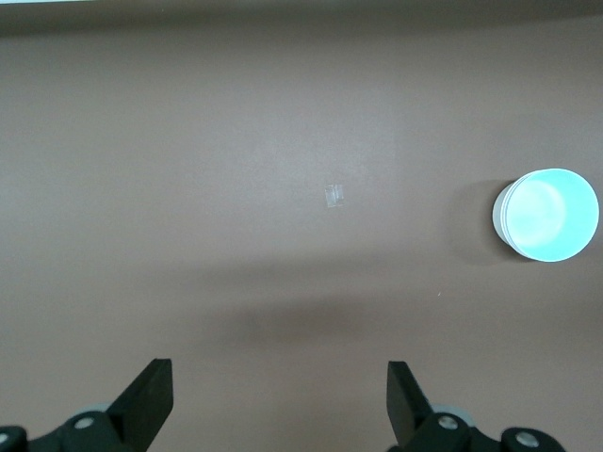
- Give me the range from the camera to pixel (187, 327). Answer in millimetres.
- Around 535 mm.
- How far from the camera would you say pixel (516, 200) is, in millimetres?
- Around 505 mm.
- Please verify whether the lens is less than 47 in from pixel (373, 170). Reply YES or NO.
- YES.
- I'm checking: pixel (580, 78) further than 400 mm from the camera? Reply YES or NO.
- YES.
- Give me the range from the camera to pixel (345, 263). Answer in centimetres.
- Around 52.6 cm.
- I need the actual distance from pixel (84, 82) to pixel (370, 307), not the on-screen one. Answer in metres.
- Around 0.513 m.
